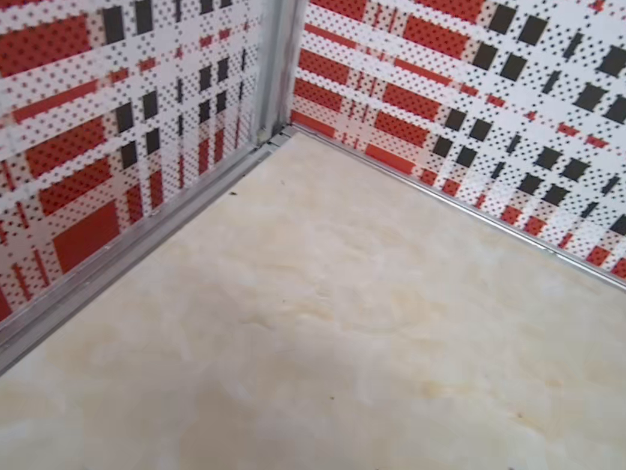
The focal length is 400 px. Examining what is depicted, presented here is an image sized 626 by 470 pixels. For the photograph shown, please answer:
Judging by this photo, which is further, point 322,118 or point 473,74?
point 322,118

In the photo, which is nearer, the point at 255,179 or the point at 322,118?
the point at 255,179

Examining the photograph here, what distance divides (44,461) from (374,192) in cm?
37.2

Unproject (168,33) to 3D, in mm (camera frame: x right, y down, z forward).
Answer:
(-124, -159, 360)

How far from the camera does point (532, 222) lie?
1.682ft

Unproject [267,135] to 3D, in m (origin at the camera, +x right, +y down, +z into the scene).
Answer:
(-0.061, -0.122, 0.556)

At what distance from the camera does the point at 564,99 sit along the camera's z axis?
437mm

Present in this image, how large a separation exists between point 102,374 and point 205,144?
0.290 m

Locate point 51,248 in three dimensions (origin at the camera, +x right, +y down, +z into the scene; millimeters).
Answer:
(-217, 11, 331)

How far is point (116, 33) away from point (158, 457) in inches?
11.06

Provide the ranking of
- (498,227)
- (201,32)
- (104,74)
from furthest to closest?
1. (498,227)
2. (201,32)
3. (104,74)

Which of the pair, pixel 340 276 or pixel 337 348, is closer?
pixel 337 348

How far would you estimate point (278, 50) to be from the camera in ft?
1.639

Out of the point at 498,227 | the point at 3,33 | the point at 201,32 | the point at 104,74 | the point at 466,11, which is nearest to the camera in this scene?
the point at 3,33

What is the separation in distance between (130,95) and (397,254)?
10.77 inches

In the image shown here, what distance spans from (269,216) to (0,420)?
9.97 inches

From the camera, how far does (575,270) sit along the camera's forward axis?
1.454 feet

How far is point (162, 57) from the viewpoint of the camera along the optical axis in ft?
1.199

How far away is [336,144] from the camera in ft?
1.844

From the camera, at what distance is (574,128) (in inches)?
17.59

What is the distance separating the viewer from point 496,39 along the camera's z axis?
43.6 centimetres

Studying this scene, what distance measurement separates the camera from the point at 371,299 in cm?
35.0

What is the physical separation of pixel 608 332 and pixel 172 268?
0.406m
